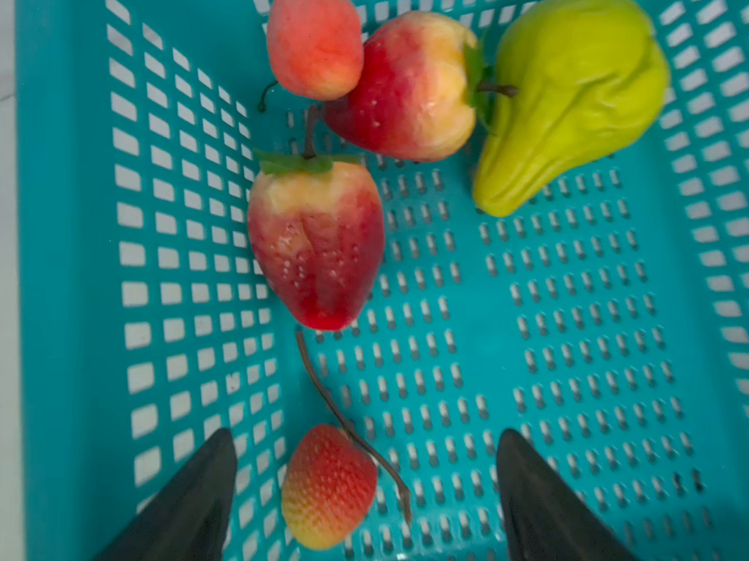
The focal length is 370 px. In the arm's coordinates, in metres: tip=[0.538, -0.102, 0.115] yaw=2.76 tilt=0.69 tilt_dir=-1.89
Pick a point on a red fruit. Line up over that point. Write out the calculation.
Red fruit: pixel (333, 474)
Going straight down, the gripper lands at: (374, 397)
Offset right in the image ~ -0.016 m
Offset up in the image ~ -0.024 m
Image right, in the arm's axes = (cos(yaw), sin(yaw)) = (cos(2.76), sin(2.76)) = (-0.928, 0.372)
Image up, in the arm's axes = (-sin(yaw), cos(yaw)) = (-0.372, -0.928)
Move = offset right * image right + offset up * image up = -0.016 * (-0.928, 0.372) + (-0.024) * (-0.372, -0.928) = (0.024, 0.016) m
Target = tip + move = (0.538, -0.102) + (0.024, 0.016) = (0.562, -0.086) m
Length of the move = sqrt(0.024**2 + 0.016**2) = 0.029 m
Lined up before the move (within 0.02 m)? 0.029 >= 0.02, so no
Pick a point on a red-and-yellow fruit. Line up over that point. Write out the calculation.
Red-and-yellow fruit: pixel (405, 115)
Going straight down, the gripper lands at: (374, 397)
Offset right in the image ~ 0.014 m
Offset up in the image ~ 0.109 m
Image right, in the arm's axes = (cos(yaw), sin(yaw)) = (cos(2.76), sin(2.76)) = (-0.928, 0.372)
Image up, in the arm's axes = (-sin(yaw), cos(yaw)) = (-0.372, -0.928)
Move = offset right * image right + offset up * image up = 0.014 * (-0.928, 0.372) + 0.109 * (-0.372, -0.928) = (-0.054, -0.096) m
Target = tip + move = (0.538, -0.102) + (-0.054, -0.096) = (0.484, -0.198) m
Length of the move = sqrt((-0.054)**2 + (-0.096)**2) = 0.110 m
Lined up before the move (within 0.02 m)? 0.110 >= 0.02, so no
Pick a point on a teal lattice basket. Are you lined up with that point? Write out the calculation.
Teal lattice basket: pixel (668, 322)
Going straight down, the gripper lands at: (374, 397)
Offset right in the image ~ 0.138 m
Offset up in the image ~ 0.032 m
Image right, in the arm's axes = (cos(yaw), sin(yaw)) = (cos(2.76), sin(2.76)) = (-0.928, 0.372)
Image up, in the arm's axes = (-sin(yaw), cos(yaw)) = (-0.372, -0.928)
Move = offset right * image right + offset up * image up = 0.138 * (-0.928, 0.372) + 0.032 * (-0.372, -0.928) = (-0.140, 0.022) m
Target = tip + move = (0.538, -0.102) + (-0.140, 0.022) = (0.398, -0.080) m
Length of the move = sqrt((-0.140)**2 + 0.022**2) = 0.142 m
Lined up (within 0.02 m)? 0.142 >= 0.02, so no
